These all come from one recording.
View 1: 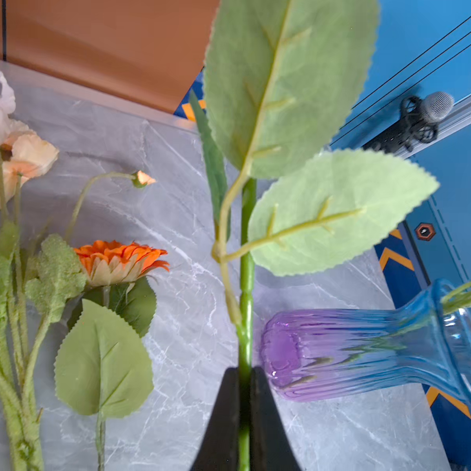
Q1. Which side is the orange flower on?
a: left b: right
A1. a: left

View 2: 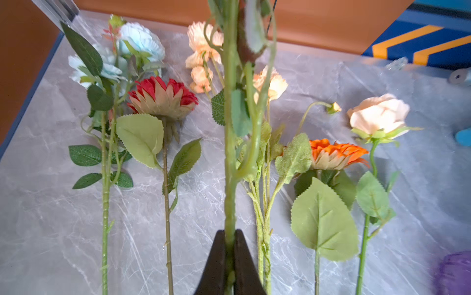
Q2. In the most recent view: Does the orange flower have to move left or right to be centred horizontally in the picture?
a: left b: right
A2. a: left

